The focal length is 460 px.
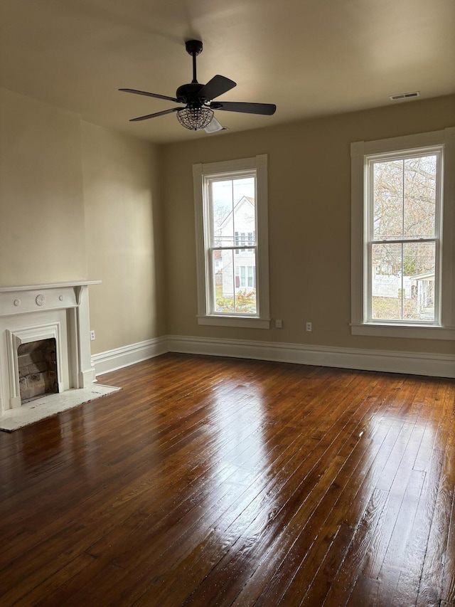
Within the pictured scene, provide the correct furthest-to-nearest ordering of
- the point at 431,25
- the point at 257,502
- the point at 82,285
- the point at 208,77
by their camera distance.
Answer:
the point at 82,285
the point at 208,77
the point at 431,25
the point at 257,502

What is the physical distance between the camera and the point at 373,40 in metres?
3.46

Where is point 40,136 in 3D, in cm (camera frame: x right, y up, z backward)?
(-185, 166, -460)

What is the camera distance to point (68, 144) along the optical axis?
4.93 meters

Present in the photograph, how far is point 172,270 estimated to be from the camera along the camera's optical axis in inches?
265

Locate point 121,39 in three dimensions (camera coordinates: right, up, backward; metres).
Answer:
(-0.76, 1.90, -3.34)

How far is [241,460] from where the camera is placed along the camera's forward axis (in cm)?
312

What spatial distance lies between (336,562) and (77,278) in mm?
3973

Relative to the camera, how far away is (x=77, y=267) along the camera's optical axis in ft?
16.7

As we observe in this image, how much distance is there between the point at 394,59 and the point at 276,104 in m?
1.37

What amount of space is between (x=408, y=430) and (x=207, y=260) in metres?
3.68

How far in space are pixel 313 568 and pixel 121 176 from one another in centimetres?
504

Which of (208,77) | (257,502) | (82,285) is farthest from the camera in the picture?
(82,285)

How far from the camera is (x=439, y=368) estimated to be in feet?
16.6

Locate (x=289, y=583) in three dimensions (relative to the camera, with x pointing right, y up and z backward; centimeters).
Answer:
(26, -117, -194)

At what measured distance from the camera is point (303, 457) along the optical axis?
313cm

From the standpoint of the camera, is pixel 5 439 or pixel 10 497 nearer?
pixel 10 497

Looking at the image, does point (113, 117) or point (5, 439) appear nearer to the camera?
point (5, 439)

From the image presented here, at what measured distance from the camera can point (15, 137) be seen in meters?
4.35

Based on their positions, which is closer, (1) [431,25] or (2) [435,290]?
(1) [431,25]

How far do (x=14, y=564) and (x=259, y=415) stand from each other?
2.26 meters

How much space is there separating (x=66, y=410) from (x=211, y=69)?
3.28 m

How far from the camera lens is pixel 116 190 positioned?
5.80 m
